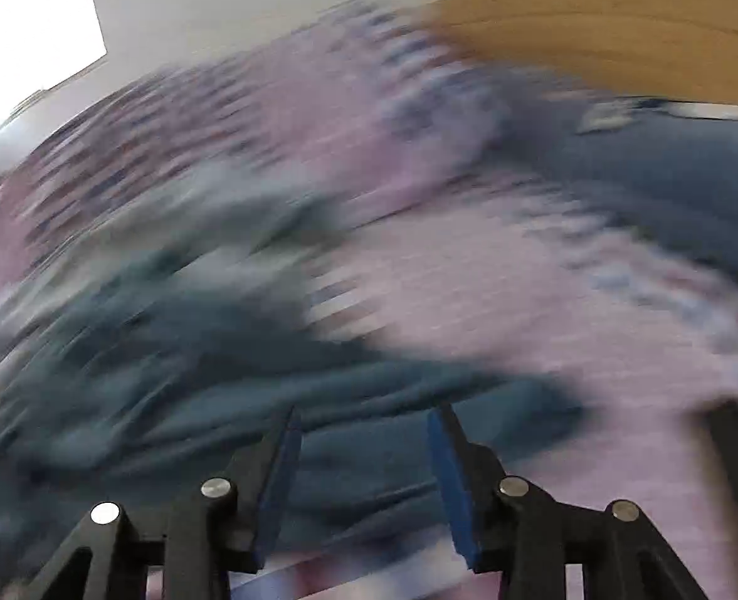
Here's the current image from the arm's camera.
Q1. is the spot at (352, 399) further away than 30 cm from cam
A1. No.

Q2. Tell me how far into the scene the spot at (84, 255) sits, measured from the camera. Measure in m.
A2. 0.51 m.

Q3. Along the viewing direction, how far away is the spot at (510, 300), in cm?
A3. 33 cm.

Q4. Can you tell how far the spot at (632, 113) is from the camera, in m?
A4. 0.39 m.

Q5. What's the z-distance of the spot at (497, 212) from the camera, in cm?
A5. 49 cm.

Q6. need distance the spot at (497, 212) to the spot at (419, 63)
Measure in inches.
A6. 11 in.

